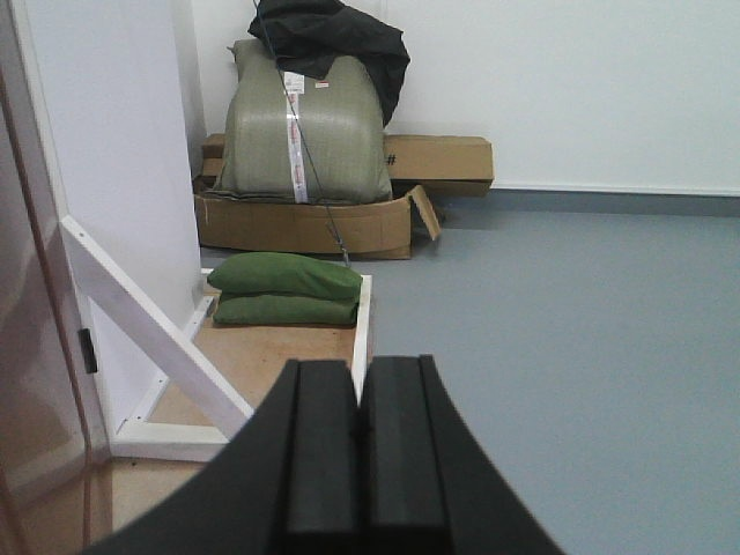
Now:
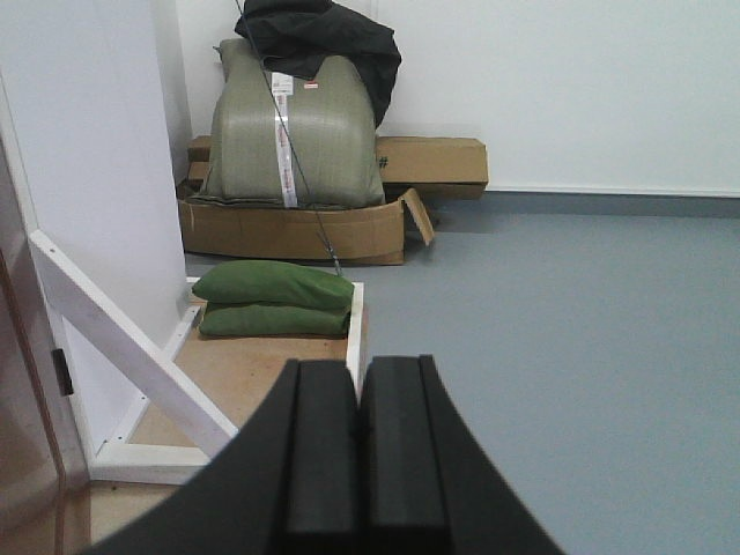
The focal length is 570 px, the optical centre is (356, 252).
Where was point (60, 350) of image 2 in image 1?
[86, 330]
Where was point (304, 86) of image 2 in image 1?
[315, 85]
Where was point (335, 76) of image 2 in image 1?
[345, 76]
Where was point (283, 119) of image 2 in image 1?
[295, 117]
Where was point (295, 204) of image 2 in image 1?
[305, 199]
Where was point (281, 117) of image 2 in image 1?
[293, 115]
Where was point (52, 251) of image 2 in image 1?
[81, 235]
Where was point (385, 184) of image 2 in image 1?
[393, 180]
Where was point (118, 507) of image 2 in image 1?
[138, 481]
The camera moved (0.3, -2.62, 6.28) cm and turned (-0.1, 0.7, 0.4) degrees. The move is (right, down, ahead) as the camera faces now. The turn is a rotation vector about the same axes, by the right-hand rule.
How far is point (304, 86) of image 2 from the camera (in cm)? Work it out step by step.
Same point in image 1: (315, 85)
Lens distortion: small
Corrected for the turn = (315, 85) rotated by (0.1, -0.7, -0.4) degrees = (307, 84)
Disparity in x = 307 - 304 = 3 px, too small to triangulate
Depth by eye ~ 204.4 cm
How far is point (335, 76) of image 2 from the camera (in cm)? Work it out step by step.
Same point in image 1: (345, 76)
Lens distortion: small
Corrected for the turn = (345, 76) rotated by (0.1, -0.7, -0.4) degrees = (337, 75)
Disparity in x = 337 - 335 = 2 px, too small to triangulate
Depth by eye ~ 207.8 cm
